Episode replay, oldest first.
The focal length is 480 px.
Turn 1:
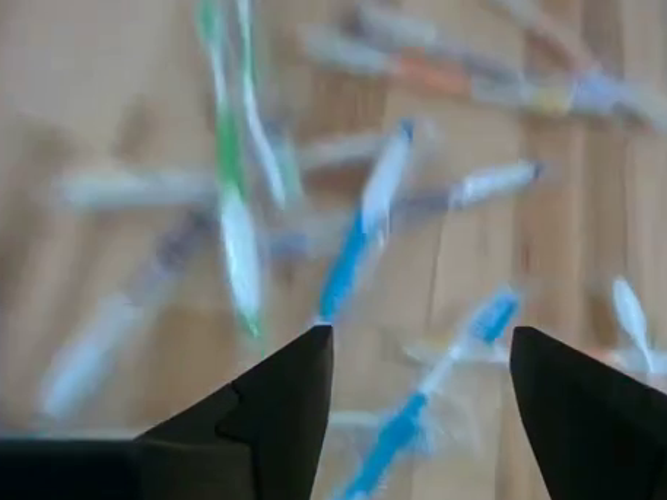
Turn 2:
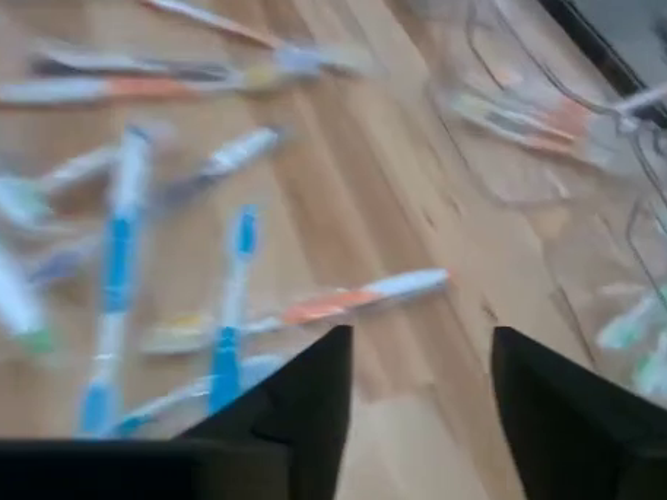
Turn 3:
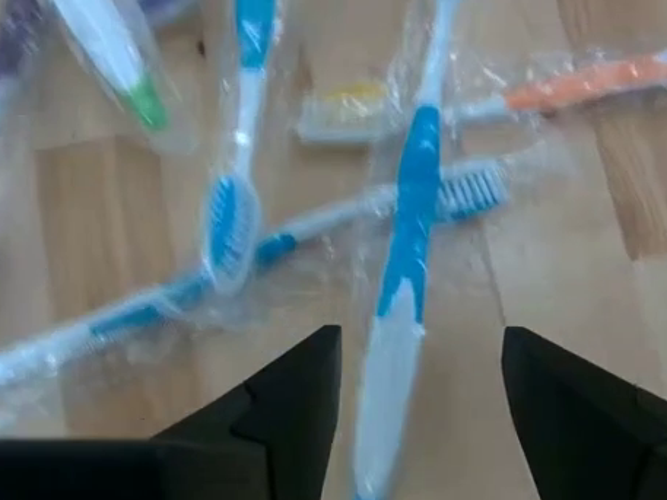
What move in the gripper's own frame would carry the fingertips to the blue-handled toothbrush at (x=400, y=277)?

left 5mm, up 7mm, forward 23mm

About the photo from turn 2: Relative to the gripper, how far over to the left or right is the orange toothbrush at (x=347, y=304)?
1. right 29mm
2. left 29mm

2

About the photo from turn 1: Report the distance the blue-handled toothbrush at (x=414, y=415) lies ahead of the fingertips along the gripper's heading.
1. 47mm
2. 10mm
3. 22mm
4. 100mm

4

